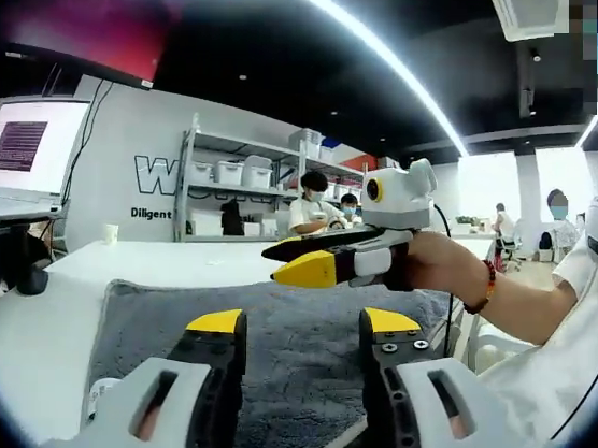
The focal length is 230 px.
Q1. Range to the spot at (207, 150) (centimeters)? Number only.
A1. 267.5

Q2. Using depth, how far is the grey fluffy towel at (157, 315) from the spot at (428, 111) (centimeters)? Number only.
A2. 418.9

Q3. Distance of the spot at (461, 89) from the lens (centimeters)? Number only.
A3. 227.5

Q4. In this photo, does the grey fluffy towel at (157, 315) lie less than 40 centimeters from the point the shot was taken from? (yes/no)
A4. yes

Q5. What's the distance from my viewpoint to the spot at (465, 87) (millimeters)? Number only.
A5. 2208

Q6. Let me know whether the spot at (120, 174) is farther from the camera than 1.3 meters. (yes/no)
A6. yes

